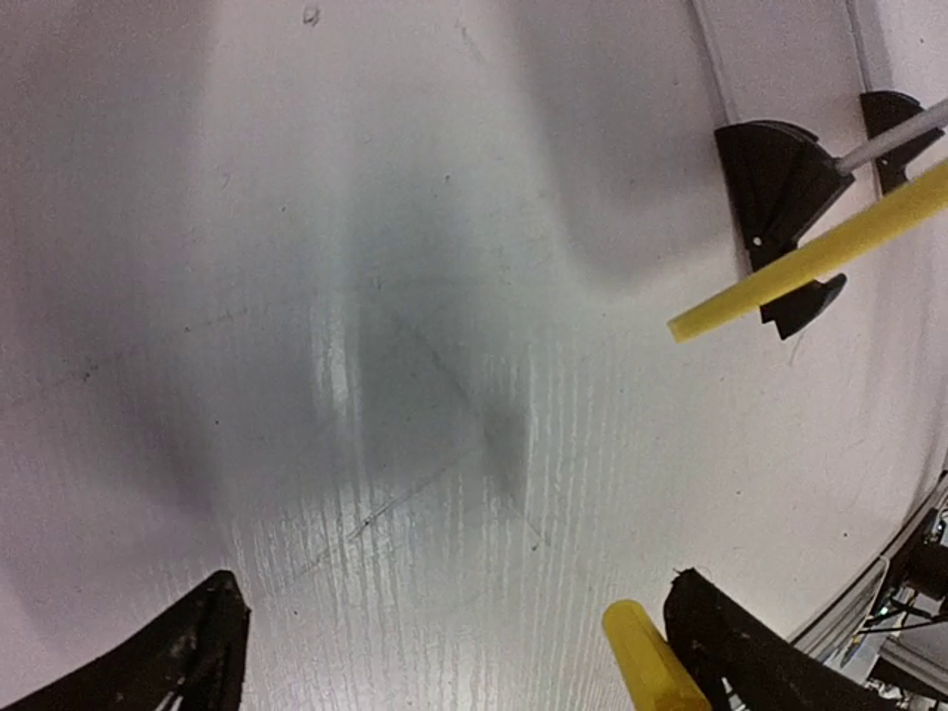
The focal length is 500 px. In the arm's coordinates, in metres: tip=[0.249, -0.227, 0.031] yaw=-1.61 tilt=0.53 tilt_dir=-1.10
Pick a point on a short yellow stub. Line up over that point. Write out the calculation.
Short yellow stub: at (639, 662)
Spot straight below the gripper: (401, 524)
Offset right in the picture ≈ 0.022 m
Offset up in the picture ≈ -0.006 m
Picture right, in the arm's axes = (cos(yaw), sin(yaw)) = (cos(-1.61), sin(-1.61)) = (-0.039, -0.999)
Picture up, in the arm's axes = (-sin(yaw), cos(yaw)) = (0.999, -0.039)
Move = offset right · picture right + offset up · picture up = 0.022 · (-0.039, -0.999) + (-0.006) · (0.999, -0.039) = (-0.007, -0.022) m
Goal = tip + move = (0.249, -0.227) + (-0.007, -0.022) = (0.242, -0.249) m
Distance to move = √((-0.007)² + (-0.022)²) = 0.023 m
Lined up before the move (within 0.02 m)? 0.023 ≥ 0.02, so no
